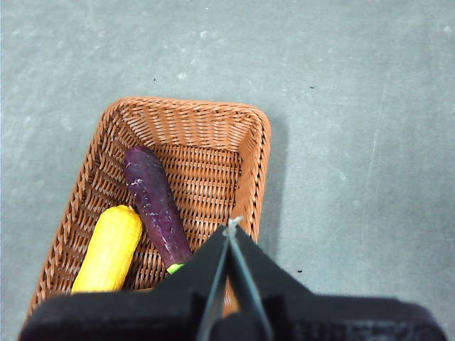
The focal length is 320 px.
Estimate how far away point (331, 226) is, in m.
0.357
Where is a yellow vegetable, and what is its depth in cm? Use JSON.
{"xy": [110, 249], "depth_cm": 30.9}
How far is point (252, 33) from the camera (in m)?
0.488
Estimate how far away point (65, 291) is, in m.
0.305
